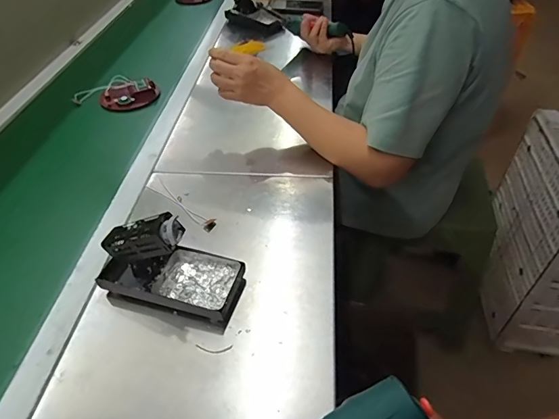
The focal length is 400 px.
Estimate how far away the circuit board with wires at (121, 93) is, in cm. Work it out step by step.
Endpoints: (77, 92), (156, 99)
Actual size ≈ 17.0 cm
Apparent size = sqrt((156 - 77)^2 + (99 - 92)^2) = 79 px
Depth = focal length * actual size / apparent size = 400 * 17.0 / 79 = 86.1 cm
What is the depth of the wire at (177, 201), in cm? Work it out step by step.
Endpoints: (147, 185), (210, 232)
Actual size ≈ 12.0 cm
Apparent size = sqrt((210 - 147)^2 + (232 - 185)^2) = 79 px
Depth = focal length * actual size / apparent size = 400 * 12.0 / 79 = 60.8 cm
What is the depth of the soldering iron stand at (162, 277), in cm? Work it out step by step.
Endpoints: (100, 243), (243, 289)
Actual size ≈ 17.5 cm
Apparent size = sqrt((243 - 100)^2 + (289 - 243)^2) = 150 px
Depth = focal length * actual size / apparent size = 400 * 17.5 / 150 = 46.7 cm
